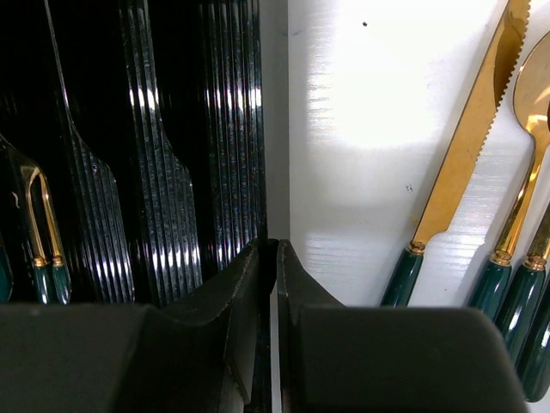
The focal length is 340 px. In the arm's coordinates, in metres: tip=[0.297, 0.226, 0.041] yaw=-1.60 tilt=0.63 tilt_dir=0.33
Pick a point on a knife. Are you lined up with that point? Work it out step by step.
Knife: at (507, 42)
Spot straight below the gripper: (283, 228)
Offset right in the picture: about 0.090 m
Offset up in the picture: about 0.085 m
Picture right, in the arm's axes = (cos(yaw), sin(yaw)) = (cos(-1.60), sin(-1.60)) = (-0.029, -1.000)
Picture up, in the arm's axes = (-sin(yaw), cos(yaw)) = (1.000, -0.029)
Move = offset right * picture right + offset up * picture up = 0.090 * (-0.029, -1.000) + 0.085 * (1.000, -0.029) = (0.082, -0.092) m
Target = tip + move = (0.297, 0.226) + (0.082, -0.092) = (0.379, 0.134) m
Distance to move = sqrt(0.082^2 + (-0.092)^2) = 0.123 m
Lined up (within 0.02 m)? 0.123 >= 0.02, so no
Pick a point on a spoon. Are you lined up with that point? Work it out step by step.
Spoon: at (531, 92)
Spot straight below the gripper: (283, 228)
Offset right in the picture: about 0.100 m
Offset up in the picture: about 0.066 m
Picture right, in the arm's axes = (cos(yaw), sin(yaw)) = (cos(-1.60), sin(-1.60)) = (-0.029, -1.000)
Picture up, in the arm's axes = (-sin(yaw), cos(yaw)) = (1.000, -0.029)
Move = offset right * picture right + offset up * picture up = 0.100 * (-0.029, -1.000) + 0.066 * (1.000, -0.029) = (0.063, -0.102) m
Target = tip + move = (0.297, 0.226) + (0.063, -0.102) = (0.360, 0.124) m
Distance to move = sqrt(0.063^2 + (-0.102)^2) = 0.120 m
Lined up (within 0.02 m)? 0.120 >= 0.02, so no
